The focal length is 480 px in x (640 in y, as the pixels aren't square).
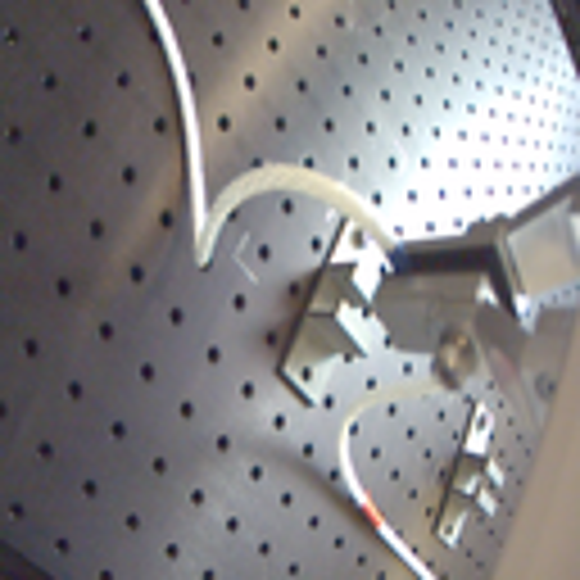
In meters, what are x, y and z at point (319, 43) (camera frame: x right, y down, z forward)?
(0.015, -0.114, 0.273)

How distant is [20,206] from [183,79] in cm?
8.9

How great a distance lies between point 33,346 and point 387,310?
0.162m

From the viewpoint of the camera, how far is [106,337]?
220 mm

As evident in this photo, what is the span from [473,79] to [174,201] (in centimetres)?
27.6

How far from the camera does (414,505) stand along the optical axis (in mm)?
322

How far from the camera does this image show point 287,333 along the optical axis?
26.0 cm

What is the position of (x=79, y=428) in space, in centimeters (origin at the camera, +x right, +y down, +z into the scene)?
(-9.6, 4.5, 19.5)

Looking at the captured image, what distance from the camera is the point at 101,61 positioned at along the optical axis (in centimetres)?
19.9

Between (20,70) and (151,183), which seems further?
(151,183)

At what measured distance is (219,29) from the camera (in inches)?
9.24

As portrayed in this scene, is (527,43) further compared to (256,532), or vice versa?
(527,43)

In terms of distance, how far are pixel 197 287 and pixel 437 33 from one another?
0.247m

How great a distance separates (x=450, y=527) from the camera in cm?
34.7

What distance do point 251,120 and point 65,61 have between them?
0.099m

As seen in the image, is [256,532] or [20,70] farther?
[256,532]

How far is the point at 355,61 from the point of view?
0.952 ft

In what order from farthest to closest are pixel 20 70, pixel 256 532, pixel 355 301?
pixel 355 301, pixel 256 532, pixel 20 70

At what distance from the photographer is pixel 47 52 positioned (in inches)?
7.26

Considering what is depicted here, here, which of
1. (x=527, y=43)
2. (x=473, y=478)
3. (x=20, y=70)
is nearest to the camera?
(x=20, y=70)

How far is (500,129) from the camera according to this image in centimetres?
39.5

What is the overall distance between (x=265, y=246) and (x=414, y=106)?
0.147 meters

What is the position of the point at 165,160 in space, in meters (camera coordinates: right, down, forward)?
(-0.062, -0.048, 0.219)
